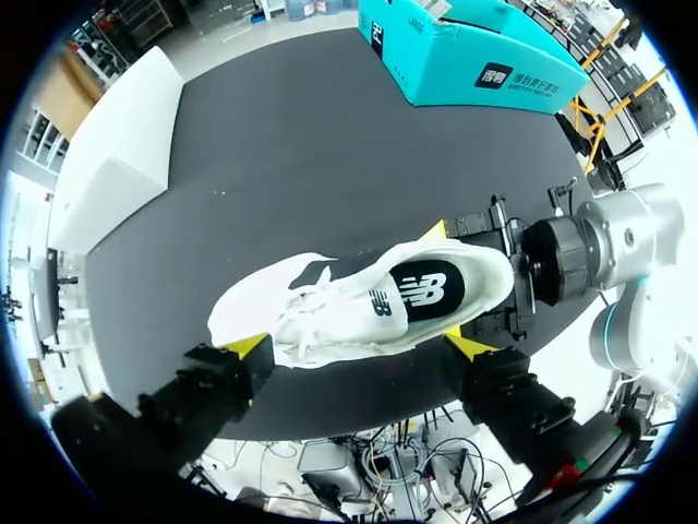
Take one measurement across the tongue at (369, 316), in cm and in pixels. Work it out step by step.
Actual span ≈ 6.9 cm
Endpoints: (318, 341), (401, 302)
Apparent span = √((401 − 318)² + (341 − 302)²) = 92 px
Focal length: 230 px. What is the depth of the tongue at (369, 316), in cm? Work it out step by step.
Depth = focal length × actual span ÷ apparent span = 230 × 6.9 ÷ 92 = 17.2 cm
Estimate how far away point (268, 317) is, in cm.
17.9
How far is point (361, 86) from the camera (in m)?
0.287
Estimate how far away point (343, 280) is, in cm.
17.0
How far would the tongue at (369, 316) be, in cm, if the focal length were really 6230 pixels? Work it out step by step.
Depth = focal length × actual span ÷ apparent span = 6230 × 6.9 ÷ 92 = 467.2 cm
